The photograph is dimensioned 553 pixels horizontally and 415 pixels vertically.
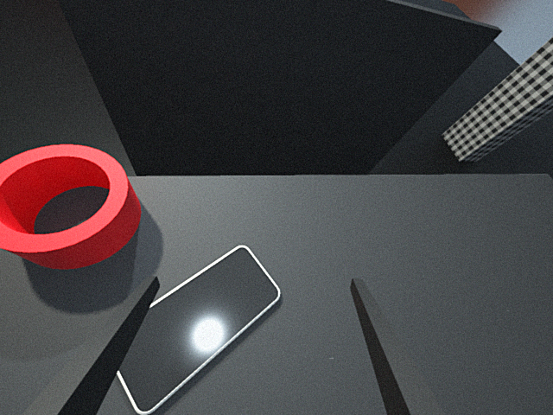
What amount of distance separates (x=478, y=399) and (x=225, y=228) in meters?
0.318

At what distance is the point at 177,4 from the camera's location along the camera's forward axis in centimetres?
41.4

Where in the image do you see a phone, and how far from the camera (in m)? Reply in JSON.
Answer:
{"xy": [194, 327], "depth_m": 0.204}

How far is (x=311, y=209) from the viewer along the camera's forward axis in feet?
1.000

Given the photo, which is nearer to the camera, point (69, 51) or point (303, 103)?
point (303, 103)

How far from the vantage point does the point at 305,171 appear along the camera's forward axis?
952mm

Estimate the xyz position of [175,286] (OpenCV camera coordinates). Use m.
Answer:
(-0.096, 0.076, 0.223)

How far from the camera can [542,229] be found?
40.1cm

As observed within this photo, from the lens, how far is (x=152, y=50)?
47.0 centimetres

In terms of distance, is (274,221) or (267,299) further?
(274,221)

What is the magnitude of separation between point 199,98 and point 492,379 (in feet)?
2.320

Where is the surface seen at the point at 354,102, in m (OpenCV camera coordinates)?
(0.228, -0.307, 0.682)

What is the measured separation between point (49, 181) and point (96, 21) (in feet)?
1.231

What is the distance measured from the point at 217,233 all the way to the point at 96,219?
0.354ft

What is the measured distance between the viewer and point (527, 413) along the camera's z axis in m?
0.245

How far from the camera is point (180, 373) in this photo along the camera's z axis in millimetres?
187

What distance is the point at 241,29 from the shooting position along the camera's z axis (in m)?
0.467
